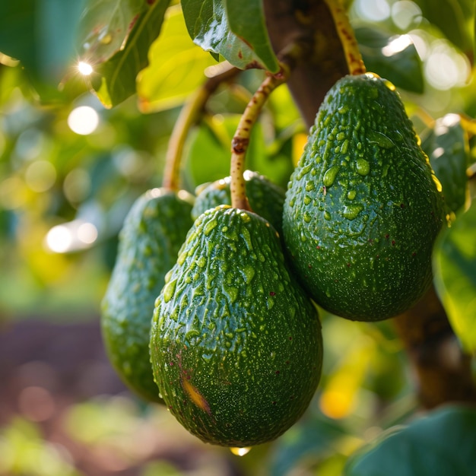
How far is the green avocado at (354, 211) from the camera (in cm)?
60.1
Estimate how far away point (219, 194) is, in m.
0.653
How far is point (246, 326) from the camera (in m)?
0.604
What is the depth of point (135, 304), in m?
0.674
